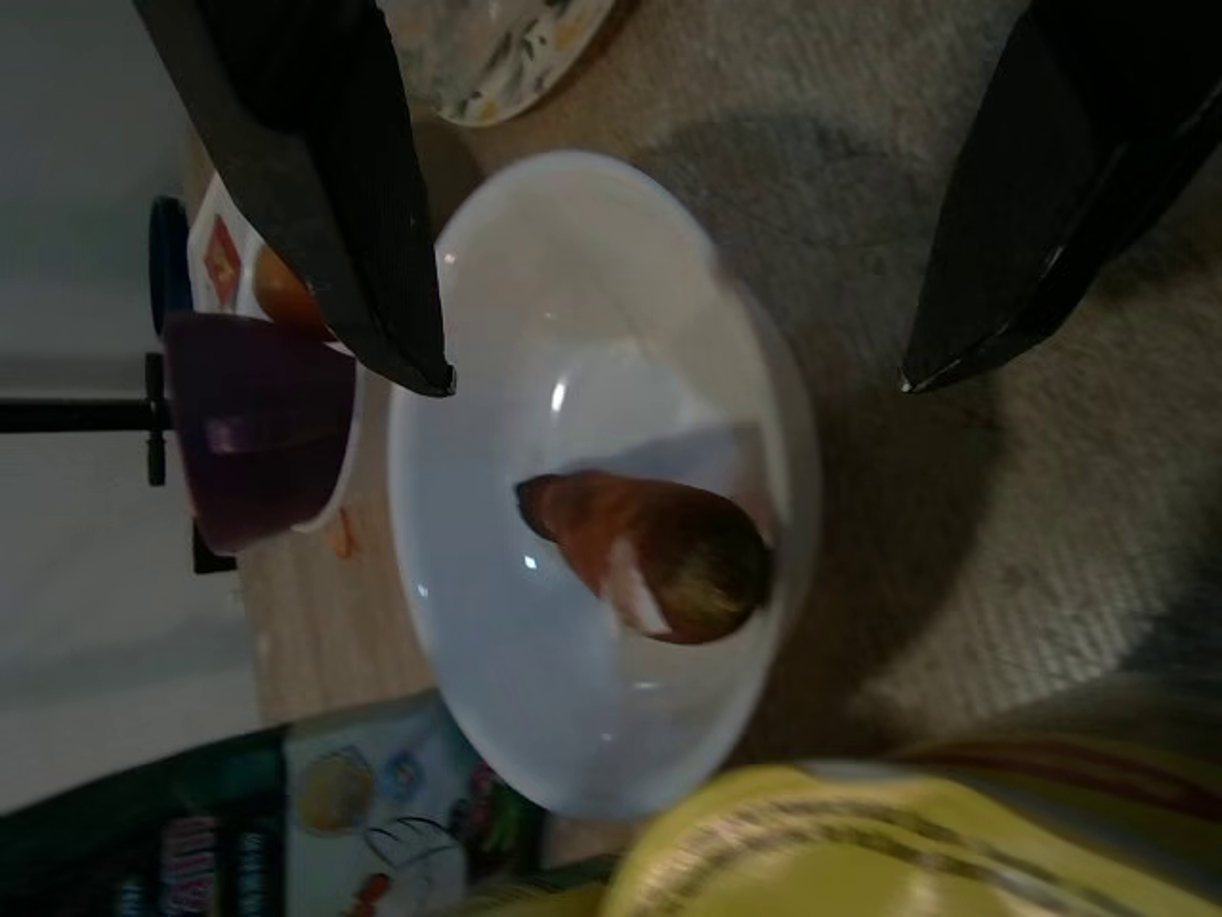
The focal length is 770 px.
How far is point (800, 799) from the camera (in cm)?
7.0
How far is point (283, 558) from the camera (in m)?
0.52
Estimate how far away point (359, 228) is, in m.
0.08
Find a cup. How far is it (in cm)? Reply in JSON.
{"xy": [260, 392], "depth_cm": 27.4}
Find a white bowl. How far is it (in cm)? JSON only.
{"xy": [608, 348], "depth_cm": 22.6}
